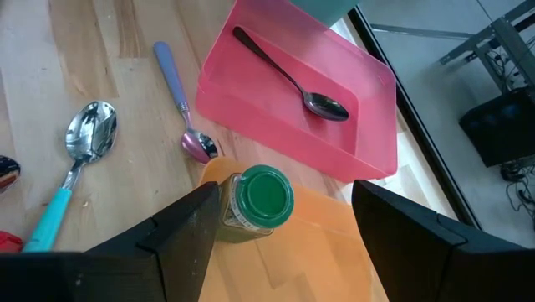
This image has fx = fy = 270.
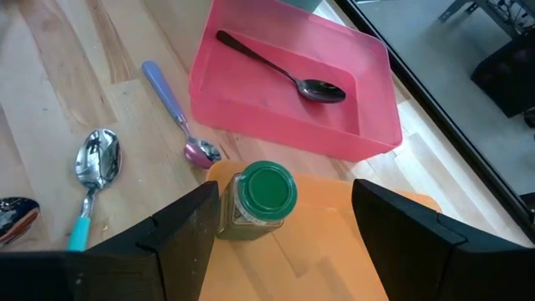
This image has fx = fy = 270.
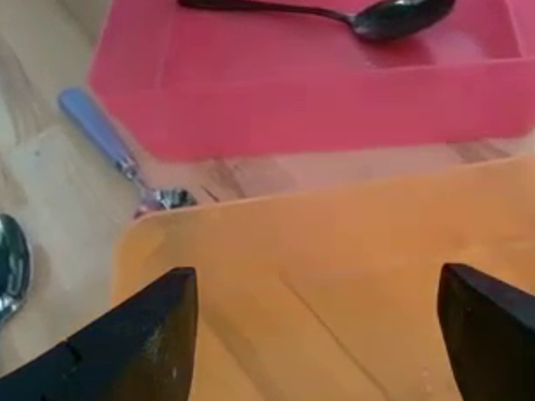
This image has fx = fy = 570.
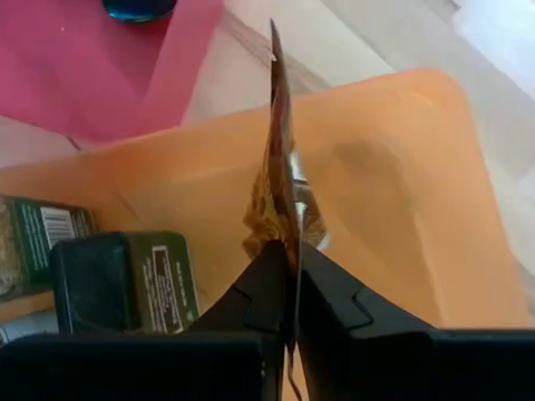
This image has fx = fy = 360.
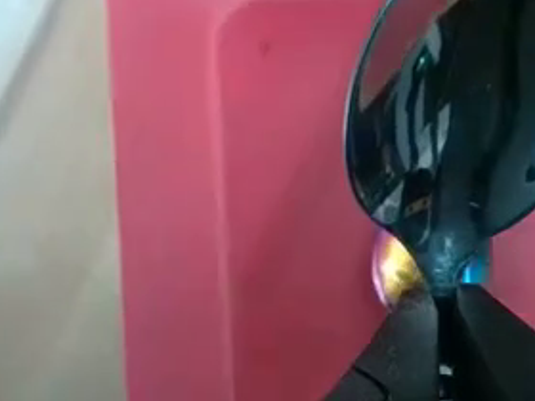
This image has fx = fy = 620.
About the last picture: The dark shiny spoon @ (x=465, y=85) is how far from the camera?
100 millimeters

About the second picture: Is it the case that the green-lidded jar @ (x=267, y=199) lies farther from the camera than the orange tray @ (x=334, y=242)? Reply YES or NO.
NO

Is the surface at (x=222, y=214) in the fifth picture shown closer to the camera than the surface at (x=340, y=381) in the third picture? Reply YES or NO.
YES

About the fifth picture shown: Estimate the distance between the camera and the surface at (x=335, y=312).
195 millimeters

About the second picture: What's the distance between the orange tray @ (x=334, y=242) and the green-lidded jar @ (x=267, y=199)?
161 millimeters

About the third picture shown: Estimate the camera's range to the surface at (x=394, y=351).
265 millimeters

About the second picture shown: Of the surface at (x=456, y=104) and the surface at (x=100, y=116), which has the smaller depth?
the surface at (x=100, y=116)

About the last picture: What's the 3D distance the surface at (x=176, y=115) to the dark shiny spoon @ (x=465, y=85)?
123 millimeters

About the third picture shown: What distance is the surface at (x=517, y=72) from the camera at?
267 millimeters

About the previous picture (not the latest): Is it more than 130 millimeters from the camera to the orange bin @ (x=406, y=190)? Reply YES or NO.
YES

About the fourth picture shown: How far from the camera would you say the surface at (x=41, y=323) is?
163 millimeters

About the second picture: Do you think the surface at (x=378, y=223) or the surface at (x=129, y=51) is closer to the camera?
the surface at (x=378, y=223)

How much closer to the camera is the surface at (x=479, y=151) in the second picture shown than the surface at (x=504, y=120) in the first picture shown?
1706 millimeters

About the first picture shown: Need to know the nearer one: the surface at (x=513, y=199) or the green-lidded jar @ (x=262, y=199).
the green-lidded jar @ (x=262, y=199)

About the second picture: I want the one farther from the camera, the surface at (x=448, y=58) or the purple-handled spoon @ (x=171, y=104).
the surface at (x=448, y=58)

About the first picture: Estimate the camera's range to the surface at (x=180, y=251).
69 millimeters

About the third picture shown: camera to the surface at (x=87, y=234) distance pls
332 millimeters

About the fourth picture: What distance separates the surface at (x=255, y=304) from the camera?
67 millimeters

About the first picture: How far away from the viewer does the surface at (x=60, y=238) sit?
215 millimeters

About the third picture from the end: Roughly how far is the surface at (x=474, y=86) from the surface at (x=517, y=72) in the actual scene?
20 millimeters

